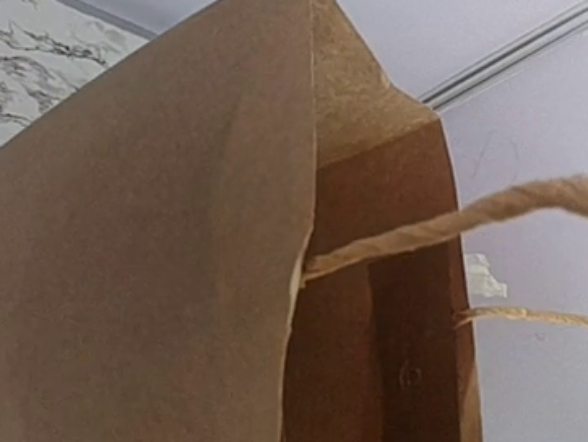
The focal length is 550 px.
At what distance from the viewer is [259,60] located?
14.1cm

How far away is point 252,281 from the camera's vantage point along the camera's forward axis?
118mm

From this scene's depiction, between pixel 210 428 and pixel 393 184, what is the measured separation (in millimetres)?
148

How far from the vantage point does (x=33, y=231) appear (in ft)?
0.58

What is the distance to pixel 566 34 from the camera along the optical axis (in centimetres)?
82.2

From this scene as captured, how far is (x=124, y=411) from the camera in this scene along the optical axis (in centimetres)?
12.7

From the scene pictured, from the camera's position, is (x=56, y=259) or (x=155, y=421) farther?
(x=56, y=259)

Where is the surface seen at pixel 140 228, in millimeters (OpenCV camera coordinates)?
(-41, 2, 145)

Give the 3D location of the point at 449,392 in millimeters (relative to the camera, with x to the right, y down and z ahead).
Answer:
(59, 65, 196)

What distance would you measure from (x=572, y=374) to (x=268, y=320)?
0.79 m

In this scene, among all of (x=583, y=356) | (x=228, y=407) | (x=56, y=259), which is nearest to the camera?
(x=228, y=407)

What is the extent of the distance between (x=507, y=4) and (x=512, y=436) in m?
0.67

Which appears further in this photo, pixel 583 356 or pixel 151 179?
pixel 583 356

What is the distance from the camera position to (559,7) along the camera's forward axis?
78.9 centimetres

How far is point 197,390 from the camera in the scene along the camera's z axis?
11.6cm

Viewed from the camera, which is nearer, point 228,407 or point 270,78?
point 228,407

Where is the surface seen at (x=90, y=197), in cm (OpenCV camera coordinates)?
(-6.3, -0.7, 16.3)

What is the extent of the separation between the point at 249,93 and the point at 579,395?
0.79m

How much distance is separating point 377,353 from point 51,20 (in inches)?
19.90

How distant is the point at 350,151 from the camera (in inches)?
9.25

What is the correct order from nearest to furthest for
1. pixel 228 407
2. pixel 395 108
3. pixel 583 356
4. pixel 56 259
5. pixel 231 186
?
pixel 228 407 → pixel 231 186 → pixel 56 259 → pixel 395 108 → pixel 583 356

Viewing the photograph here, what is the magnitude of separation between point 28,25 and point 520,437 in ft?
2.86

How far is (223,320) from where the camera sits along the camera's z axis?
11.8 centimetres
